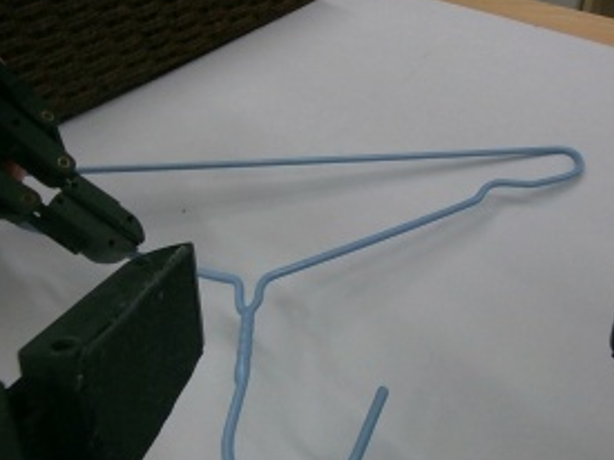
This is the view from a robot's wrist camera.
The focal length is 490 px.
### Estimate the distance between the camera and the spot at pixel (168, 112). Measure in m.
0.396

### How far does the camera sit from the spot at pixel (121, 378)? Measure in m.
0.071

### How far is the spot at pixel (507, 97) from me, looking through this camera? Measure in m.
0.340

### I need the depth offset of the spot at pixel (606, 14) relative to the spot at pixel (400, 423), please. Measure in m.
1.155

### What depth would a depth sensor at the camera report for the spot at pixel (521, 32)? Measure in m.
0.404

### Tell me the distance between the camera and the spot at pixel (110, 251). Measure in m.
0.227

### Please give distance of the spot at pixel (110, 251) from the spot at pixel (521, 32). Measure in m.
0.373

